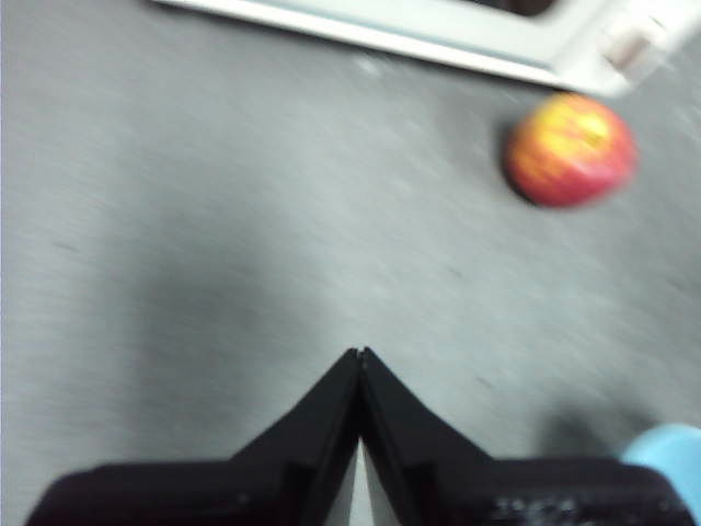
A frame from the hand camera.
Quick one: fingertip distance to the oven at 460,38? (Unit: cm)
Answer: 29.4 cm.
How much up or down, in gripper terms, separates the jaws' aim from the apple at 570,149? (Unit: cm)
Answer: Up: 2.8 cm.
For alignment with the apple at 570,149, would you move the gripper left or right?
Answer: Right.
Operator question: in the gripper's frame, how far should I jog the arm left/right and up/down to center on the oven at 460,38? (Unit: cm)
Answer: Right: 7.1 cm, up: 9.7 cm.
